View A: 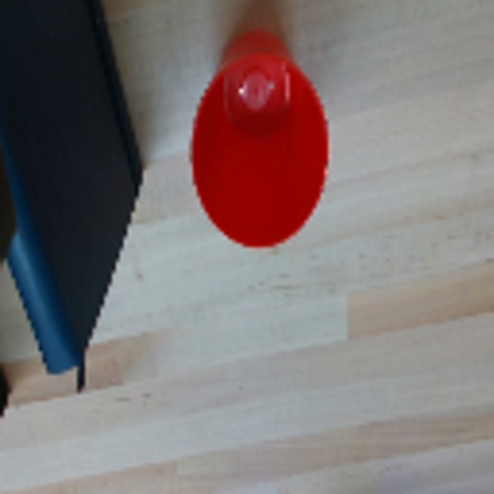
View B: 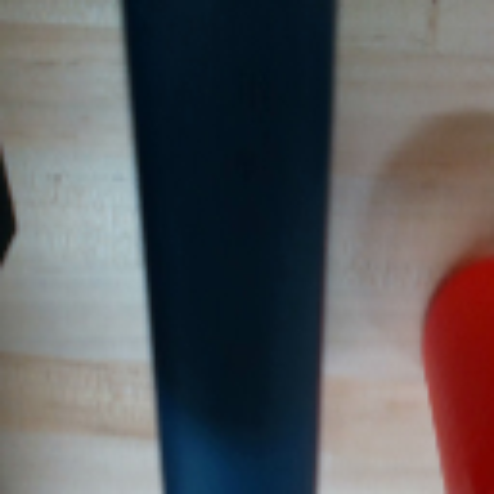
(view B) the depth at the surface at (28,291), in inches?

Roughly 7.9 inches from the viewpoint.

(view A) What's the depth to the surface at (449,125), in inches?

That's 13.5 inches.

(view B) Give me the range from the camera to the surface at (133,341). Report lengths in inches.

Roughly 8.1 inches from the viewpoint.

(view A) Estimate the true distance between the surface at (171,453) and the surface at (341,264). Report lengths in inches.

I'd say 8.3 inches.

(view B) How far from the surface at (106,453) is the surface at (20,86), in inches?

Just about 5.1 inches.

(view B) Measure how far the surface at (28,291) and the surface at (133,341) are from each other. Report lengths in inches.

Just about 1.8 inches.

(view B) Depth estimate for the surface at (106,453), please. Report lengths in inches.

It's roughly 9.0 inches from the lens.

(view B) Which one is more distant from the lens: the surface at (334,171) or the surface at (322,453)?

The surface at (322,453), by depth.

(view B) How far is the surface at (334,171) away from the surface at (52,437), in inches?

My estimate is 6.3 inches.

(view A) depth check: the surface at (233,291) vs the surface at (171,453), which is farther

The more distant is the surface at (171,453).

